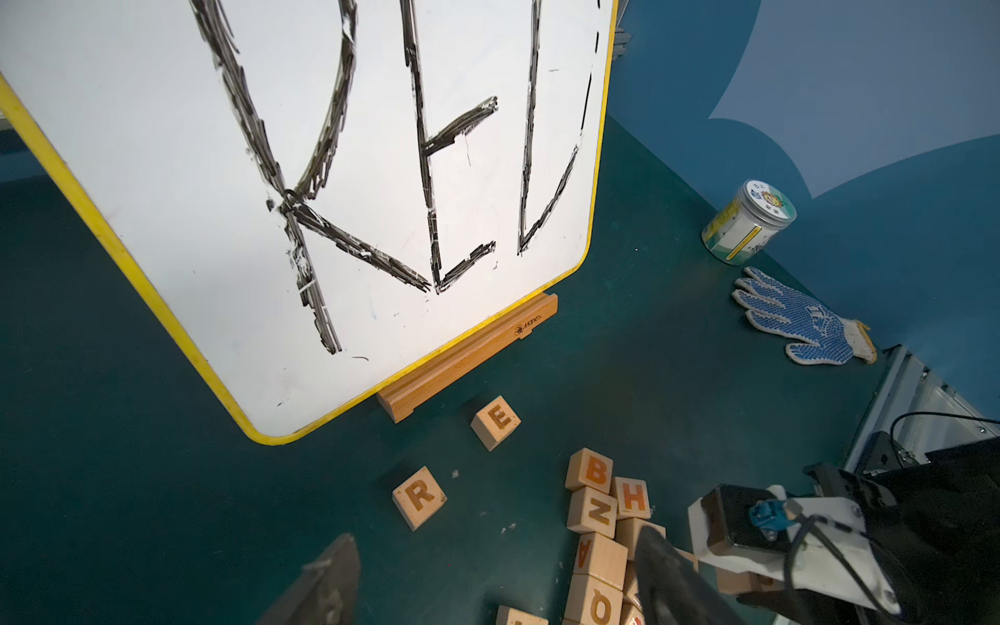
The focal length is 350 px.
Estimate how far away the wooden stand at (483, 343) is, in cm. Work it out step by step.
Real size ≈ 17.9 cm
Edge pixels: (385, 409), (555, 295)
Size in pixels = √((555 − 385)² + (409 − 295)²) = 205 px
Depth = focal length × real size ÷ size in pixels = 350 × 17.9 ÷ 205 = 30.6 cm
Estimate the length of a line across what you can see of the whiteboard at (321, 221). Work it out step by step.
Real size ≈ 32.8 cm
Edge pixels: (87, 221), (589, 221)
Size in pixels = 589 − 87 = 502 px
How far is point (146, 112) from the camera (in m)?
0.134
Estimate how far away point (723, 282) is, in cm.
50.5
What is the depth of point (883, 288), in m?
0.512
